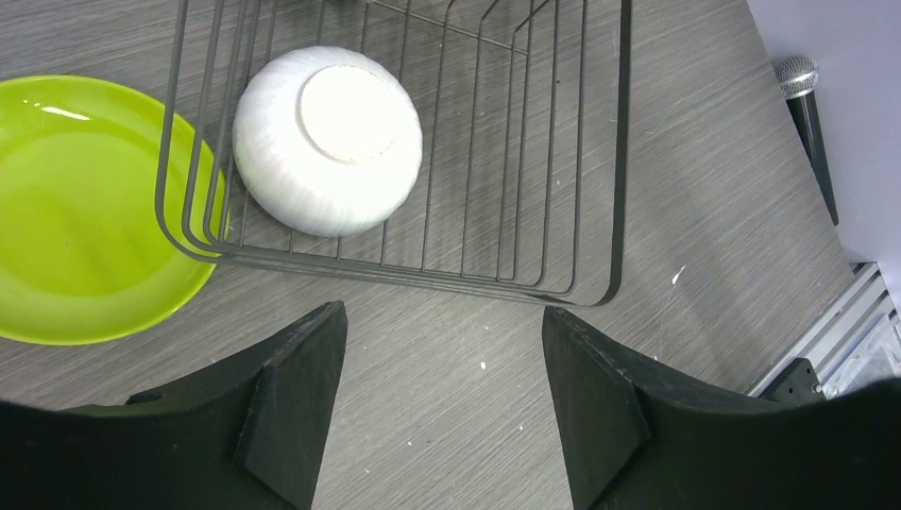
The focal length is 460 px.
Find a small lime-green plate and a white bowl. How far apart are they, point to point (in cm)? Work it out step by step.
Small lime-green plate: at (98, 276), depth ≈ 26.5 cm
White bowl: at (326, 135), depth ≈ 24.0 cm
Gap across the image ≈ 16.0 cm
Depth gap = 26.5 - 24.0 = 2.5 cm
Straight-line distance = sqrt(gap across the image^2 + depth gap^2) = sqrt(16.0^2 + 2.5^2) = 16.2 cm
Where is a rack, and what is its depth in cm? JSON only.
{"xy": [505, 228], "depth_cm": 38.5}
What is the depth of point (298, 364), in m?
0.103
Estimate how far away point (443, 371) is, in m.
0.350
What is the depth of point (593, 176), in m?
0.428
